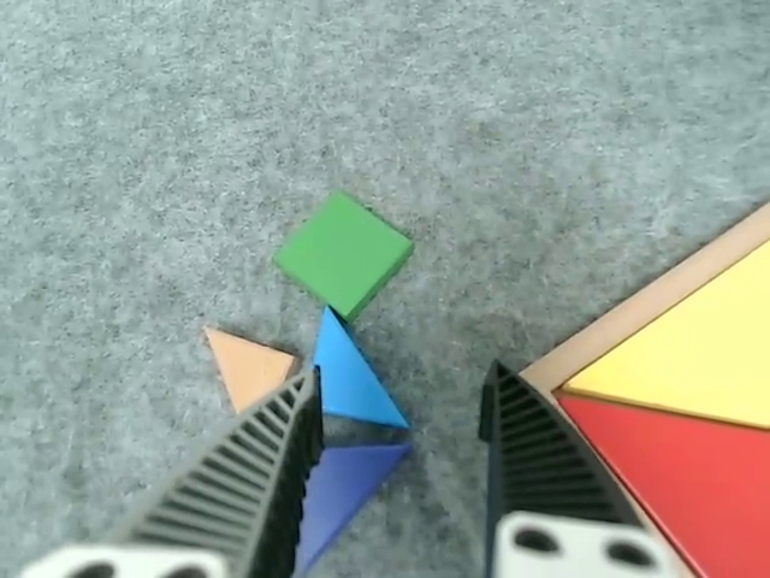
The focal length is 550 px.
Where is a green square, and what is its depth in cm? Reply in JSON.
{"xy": [344, 253], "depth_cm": 17.1}
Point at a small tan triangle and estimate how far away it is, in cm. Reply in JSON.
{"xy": [246, 366], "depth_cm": 16.2}
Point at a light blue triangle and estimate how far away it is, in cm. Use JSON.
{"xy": [349, 379], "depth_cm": 15.8}
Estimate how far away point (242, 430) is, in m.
0.103
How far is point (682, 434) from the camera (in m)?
0.145
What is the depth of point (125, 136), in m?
0.210
